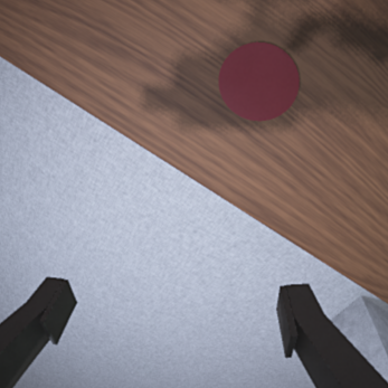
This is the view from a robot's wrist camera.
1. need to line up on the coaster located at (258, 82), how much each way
Right 2.5 in, up 2.4 in.
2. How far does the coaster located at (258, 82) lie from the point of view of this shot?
Approx. 13.3 in.
